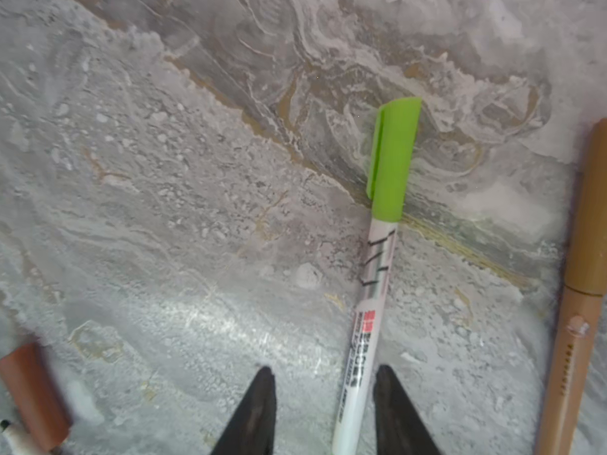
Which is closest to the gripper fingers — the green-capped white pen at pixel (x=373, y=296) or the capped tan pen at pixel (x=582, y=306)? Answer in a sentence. The green-capped white pen is the nearer one.
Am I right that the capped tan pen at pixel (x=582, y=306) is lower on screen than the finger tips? No.
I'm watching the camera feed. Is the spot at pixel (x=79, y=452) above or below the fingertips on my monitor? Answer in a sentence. The spot at pixel (x=79, y=452) appears below the fingertips in the picture.
